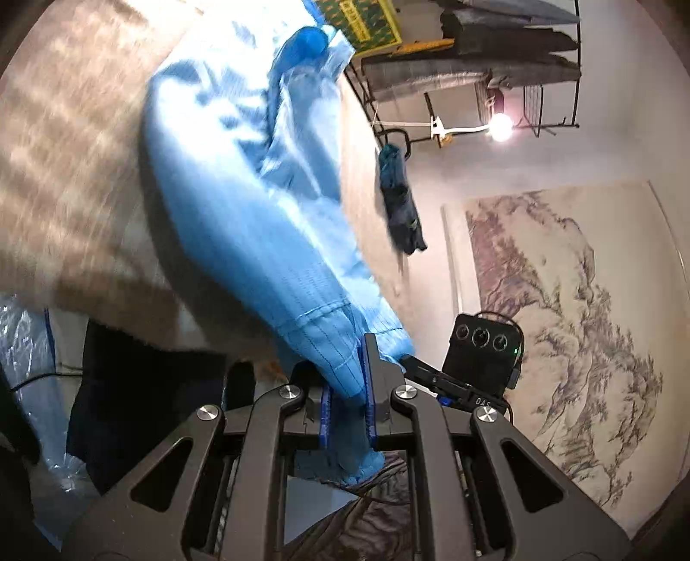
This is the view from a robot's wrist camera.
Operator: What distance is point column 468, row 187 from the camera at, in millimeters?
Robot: About 1481 millimeters.
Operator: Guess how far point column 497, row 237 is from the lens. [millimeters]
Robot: The camera is 1298 millimeters from point column 497, row 237.
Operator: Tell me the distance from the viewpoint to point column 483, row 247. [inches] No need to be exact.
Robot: 52 inches or so.
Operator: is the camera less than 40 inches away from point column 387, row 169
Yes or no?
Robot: Yes
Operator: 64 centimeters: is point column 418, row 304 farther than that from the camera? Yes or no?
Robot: Yes
